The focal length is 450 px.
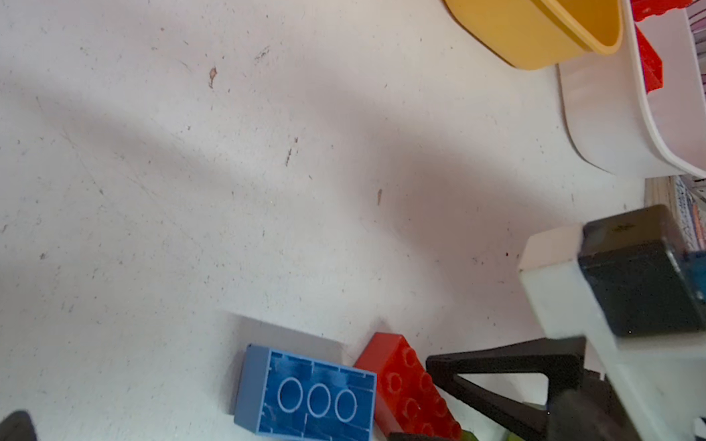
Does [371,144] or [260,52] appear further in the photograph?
[371,144]

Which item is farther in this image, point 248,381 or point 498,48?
point 498,48

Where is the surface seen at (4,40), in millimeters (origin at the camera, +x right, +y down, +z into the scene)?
(-136, -66, 148)

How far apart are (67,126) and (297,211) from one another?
0.12 metres

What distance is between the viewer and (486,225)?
35.8 cm

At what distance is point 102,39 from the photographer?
0.574 ft

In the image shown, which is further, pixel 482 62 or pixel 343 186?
pixel 482 62

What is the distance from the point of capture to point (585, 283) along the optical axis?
0.570 ft

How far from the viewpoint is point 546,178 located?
1.409 feet

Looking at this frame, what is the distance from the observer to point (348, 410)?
22.0 centimetres

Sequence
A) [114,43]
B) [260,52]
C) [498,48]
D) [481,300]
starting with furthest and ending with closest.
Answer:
1. [498,48]
2. [481,300]
3. [260,52]
4. [114,43]

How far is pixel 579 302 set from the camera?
0.583ft

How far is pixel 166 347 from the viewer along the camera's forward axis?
0.18m

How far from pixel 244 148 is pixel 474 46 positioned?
0.24 metres

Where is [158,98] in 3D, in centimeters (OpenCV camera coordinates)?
(-8.9, -5.3, 19.1)

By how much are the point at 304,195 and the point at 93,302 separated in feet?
0.39

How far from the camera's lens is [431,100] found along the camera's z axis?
33.3cm

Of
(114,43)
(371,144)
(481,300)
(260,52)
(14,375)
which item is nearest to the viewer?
(14,375)

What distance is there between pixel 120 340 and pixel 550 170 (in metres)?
0.38

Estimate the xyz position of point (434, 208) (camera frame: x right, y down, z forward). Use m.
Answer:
(0.050, -0.009, 0.318)

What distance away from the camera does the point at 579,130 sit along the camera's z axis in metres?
0.46

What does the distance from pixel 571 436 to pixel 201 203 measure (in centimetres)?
15.7

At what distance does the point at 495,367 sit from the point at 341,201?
4.43 inches
